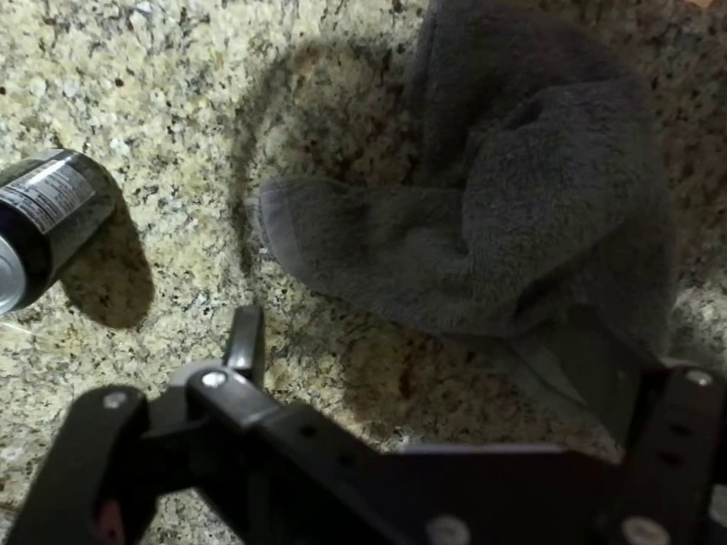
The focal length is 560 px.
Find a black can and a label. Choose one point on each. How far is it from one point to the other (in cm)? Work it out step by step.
Black can: at (14, 230), depth ≈ 26.6 cm
Label: at (48, 194), depth ≈ 29.7 cm
Gap in the image plane ≈ 2.1 cm
Depth gap = 29.7 − 26.6 = 3.1 cm
Distance = √(gap in the image plane² + depth gap²) = √(2.1² + 3.1²) = 3.7 cm
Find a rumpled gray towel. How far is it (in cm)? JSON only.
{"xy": [544, 197], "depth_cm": 26.8}
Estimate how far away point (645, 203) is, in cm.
29.0
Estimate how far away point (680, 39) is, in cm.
32.6
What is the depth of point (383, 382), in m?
0.439
